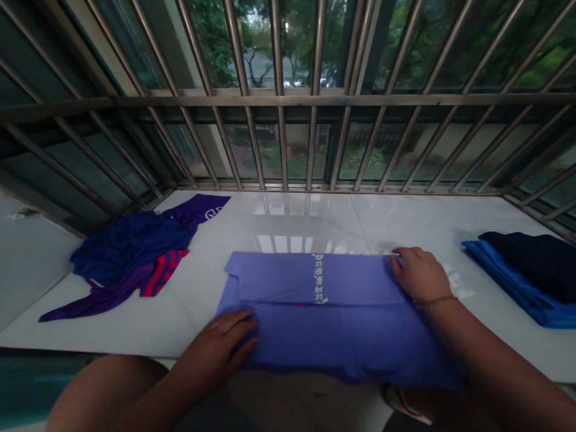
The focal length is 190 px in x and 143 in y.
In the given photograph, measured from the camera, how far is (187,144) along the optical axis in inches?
37.93

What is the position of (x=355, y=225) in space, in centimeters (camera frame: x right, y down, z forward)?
(34.6, 6.4, 96.9)

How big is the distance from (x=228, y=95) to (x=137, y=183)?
0.522m

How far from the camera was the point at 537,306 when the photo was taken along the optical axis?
0.399 meters

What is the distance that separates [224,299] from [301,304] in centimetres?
18.1

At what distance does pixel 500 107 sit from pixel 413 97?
255 millimetres

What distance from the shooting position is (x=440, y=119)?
547mm

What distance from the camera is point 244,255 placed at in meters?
0.553

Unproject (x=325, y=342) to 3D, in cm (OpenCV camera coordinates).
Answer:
(7.5, 33.3, 39.7)

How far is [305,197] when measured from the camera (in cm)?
90.0

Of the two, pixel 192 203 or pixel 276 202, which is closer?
pixel 192 203

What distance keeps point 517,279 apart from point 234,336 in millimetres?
631

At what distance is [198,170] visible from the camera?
40.54 inches

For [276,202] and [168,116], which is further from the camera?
[276,202]

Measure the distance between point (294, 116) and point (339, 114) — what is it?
0.144 m

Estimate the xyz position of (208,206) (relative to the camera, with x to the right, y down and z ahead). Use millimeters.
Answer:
(-314, -52, 763)

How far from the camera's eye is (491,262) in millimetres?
477

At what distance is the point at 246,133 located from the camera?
9.385 feet

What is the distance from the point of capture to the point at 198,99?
529 mm

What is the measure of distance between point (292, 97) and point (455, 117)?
53.3 centimetres
